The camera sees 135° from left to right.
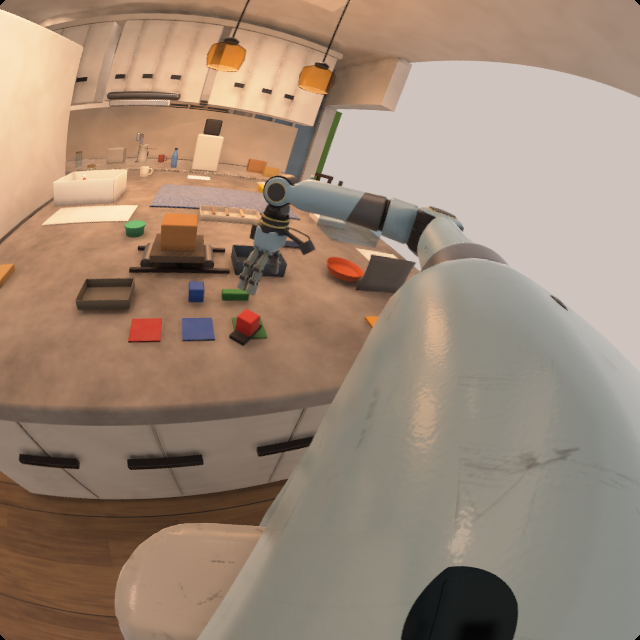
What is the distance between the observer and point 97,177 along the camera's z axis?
1.27m

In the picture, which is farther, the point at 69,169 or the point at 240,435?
the point at 69,169

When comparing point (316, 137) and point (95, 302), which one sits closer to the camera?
point (95, 302)

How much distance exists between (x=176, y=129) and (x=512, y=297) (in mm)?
3876

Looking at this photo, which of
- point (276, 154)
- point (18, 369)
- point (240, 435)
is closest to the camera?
point (18, 369)

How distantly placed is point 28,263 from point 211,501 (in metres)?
1.36

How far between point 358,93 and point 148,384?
12.611 feet

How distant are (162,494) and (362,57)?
4539 mm

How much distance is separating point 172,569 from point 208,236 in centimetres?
130.6

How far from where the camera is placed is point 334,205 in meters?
0.48

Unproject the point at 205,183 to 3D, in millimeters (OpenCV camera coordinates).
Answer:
(-992, -1183, 1998)

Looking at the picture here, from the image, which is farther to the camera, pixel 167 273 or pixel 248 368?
pixel 167 273

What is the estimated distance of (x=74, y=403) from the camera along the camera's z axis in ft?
1.29

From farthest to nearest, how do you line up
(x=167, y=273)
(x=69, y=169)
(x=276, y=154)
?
1. (x=276, y=154)
2. (x=69, y=169)
3. (x=167, y=273)

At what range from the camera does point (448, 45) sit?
4.202ft

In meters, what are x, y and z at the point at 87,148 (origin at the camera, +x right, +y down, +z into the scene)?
(-2.960, -2.183, 2.027)

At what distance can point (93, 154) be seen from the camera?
6.973ft

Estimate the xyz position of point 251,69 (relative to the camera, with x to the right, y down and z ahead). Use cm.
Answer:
(-75.1, -274.7, 199.7)

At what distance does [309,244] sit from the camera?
547 mm

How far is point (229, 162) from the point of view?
3.07 metres

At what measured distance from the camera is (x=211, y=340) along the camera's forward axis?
68.4cm

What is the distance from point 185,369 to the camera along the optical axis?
0.58m

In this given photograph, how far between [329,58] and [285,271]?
121.55 inches
